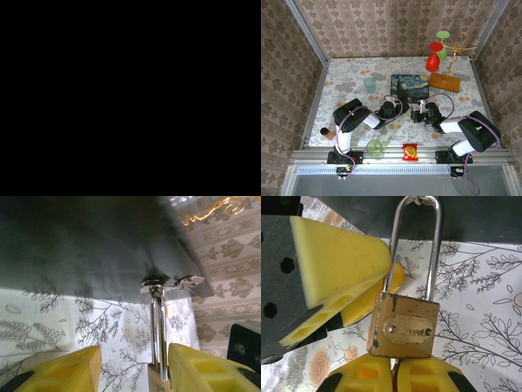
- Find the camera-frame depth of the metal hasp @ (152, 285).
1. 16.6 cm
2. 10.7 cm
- 2. 10.7 cm
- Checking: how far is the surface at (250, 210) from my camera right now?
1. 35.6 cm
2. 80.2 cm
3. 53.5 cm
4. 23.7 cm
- 3. 53.5 cm
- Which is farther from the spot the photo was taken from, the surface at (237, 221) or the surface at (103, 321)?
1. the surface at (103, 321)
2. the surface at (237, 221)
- 2. the surface at (237, 221)
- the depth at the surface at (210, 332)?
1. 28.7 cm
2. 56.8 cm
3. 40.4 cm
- 2. 56.8 cm
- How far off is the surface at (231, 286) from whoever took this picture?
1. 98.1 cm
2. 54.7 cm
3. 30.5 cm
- 2. 54.7 cm
